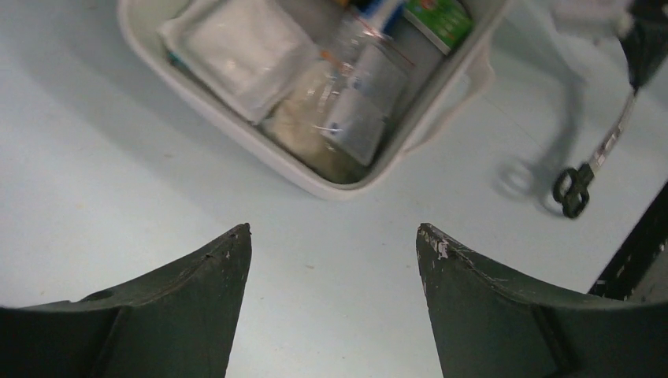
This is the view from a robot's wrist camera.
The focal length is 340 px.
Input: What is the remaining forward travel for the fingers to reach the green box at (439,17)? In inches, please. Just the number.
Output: 9.5
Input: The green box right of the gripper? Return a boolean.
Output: True
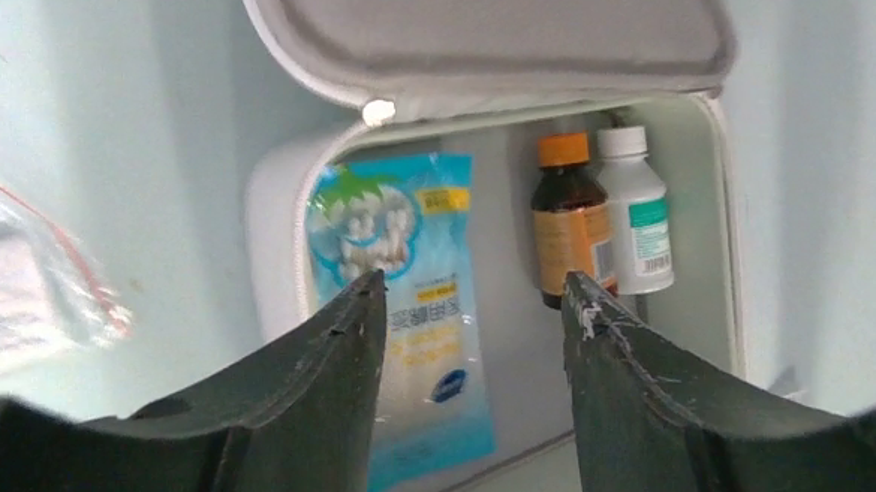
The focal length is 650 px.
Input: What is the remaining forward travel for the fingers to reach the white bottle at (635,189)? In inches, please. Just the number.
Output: 6.7
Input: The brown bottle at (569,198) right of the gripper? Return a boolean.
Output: True
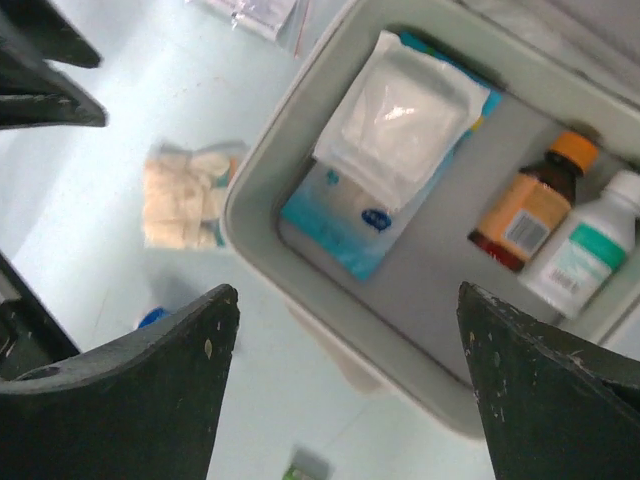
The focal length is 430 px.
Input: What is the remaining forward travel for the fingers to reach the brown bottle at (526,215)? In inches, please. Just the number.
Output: 4.4
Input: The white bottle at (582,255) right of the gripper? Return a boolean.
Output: True
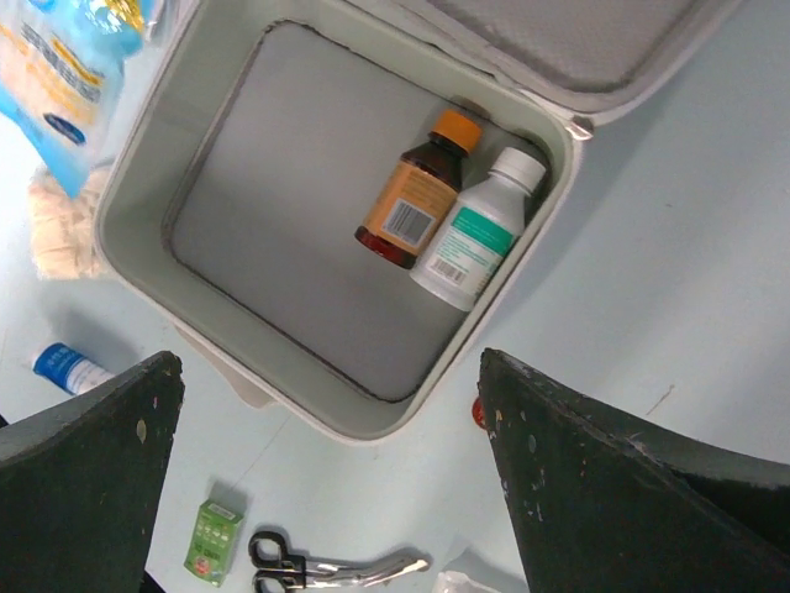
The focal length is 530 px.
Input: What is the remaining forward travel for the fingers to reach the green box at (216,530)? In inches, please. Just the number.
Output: 1.7
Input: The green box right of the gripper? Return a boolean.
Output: False
